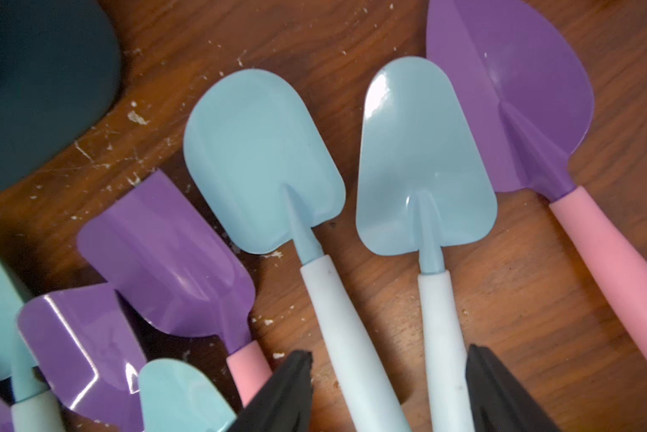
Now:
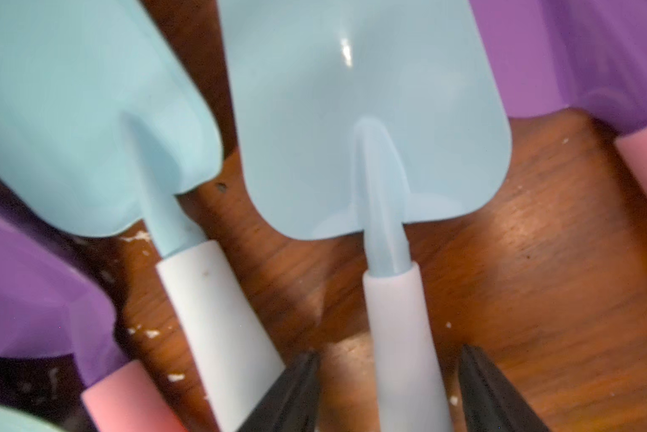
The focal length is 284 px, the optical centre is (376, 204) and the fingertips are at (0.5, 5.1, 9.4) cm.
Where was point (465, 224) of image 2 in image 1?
[473, 249]
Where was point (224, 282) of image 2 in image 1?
[337, 279]
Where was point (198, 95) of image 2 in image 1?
[337, 171]
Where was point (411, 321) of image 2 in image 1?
[446, 301]
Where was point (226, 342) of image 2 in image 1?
[340, 313]
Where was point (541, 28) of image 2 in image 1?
[507, 149]
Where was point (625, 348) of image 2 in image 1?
[570, 326]
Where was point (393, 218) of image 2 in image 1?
[435, 242]
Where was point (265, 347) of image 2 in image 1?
[359, 319]
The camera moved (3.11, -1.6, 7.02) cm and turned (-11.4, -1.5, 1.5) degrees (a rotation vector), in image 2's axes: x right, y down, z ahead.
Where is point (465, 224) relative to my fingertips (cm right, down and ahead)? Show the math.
In image 1: (473, 249)
Lens distortion: small, but non-square pixels can throw off triangulation
Estimated depth ~ 9.2 cm
Right of the camera = (x - centre x) * depth / focal length = (465 - 376) * 9.2 / 284 = 2.9 cm
Down from the camera = (y - centre y) * depth / focal length = (224 - 204) * 9.2 / 284 = 0.6 cm
Offset = (right, down, depth) - fingertips = (2.9, 0.6, 9.2) - (0.5, 5.1, 9.4) = (2.4, -4.5, -0.2) cm
Is that point where the fingertips would close? no
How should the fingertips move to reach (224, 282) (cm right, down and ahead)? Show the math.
In image 1: (337, 279)
Lens distortion: small
With the camera's turn undone = (337, 279) rotated by (11.4, 1.5, -1.5) degrees = (347, 222)
Shift in x = 347 - 224 = 123 px
Pixels from centre = 347 - 376 = -29 px
Depth = (focal length * move right - pixels from centre * move ahead) / shift = (284 * 3.11 - (-29) * 7.02) / 123 = (883.24 - (-203.58)) / 123 = 1086.82 / 123 = 8.8 cm
Right of the camera = (x - centre x) * depth / focal length = (224 - 376) * 8.8 / 284 = -4.7 cm
Down from the camera = (y - centre y) * depth / focal length = (282 - 204) * 8.8 / 284 = 2.4 cm
Offset = (right, down, depth) - fingertips = (-4.7, 2.4, 8.8) - (0.5, 5.1, 9.4) = (-5.2, -2.7, -0.6) cm
Is that point where the fingertips would close? no
